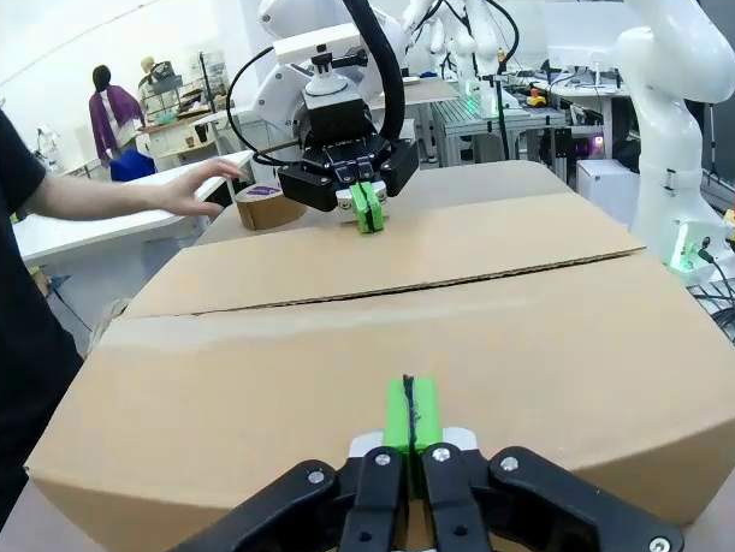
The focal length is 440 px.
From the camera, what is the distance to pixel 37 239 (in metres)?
1.052

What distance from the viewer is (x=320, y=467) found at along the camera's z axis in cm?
9.9

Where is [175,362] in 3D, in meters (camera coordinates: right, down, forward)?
(-0.096, 0.043, 0.201)

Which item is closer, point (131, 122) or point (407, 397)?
point (407, 397)

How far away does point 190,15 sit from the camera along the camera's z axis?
4.030m

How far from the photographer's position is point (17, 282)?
1.394 ft

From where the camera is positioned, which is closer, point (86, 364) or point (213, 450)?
point (213, 450)

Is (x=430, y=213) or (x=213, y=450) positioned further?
(x=430, y=213)

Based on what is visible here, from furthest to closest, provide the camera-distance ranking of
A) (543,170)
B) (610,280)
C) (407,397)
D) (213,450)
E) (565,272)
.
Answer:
(543,170)
(565,272)
(610,280)
(213,450)
(407,397)

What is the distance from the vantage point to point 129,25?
395.7cm

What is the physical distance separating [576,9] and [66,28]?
5.377 metres

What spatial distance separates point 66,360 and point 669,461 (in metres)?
0.651

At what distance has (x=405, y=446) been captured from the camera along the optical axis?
11.2 centimetres

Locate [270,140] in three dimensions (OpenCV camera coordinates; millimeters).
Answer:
(-821, -1146, 3498)

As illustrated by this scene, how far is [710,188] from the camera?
2.669 m

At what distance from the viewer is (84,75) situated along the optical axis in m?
4.129

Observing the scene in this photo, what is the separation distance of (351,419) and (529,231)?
19.0cm

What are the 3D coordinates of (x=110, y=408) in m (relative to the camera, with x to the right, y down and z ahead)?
(-0.123, 0.063, 0.177)

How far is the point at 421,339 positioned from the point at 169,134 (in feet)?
15.258

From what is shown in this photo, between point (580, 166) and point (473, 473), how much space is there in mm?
2160

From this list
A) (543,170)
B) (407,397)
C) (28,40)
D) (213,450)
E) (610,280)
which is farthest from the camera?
(28,40)

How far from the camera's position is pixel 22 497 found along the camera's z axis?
0.826 feet

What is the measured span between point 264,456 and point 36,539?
265 mm
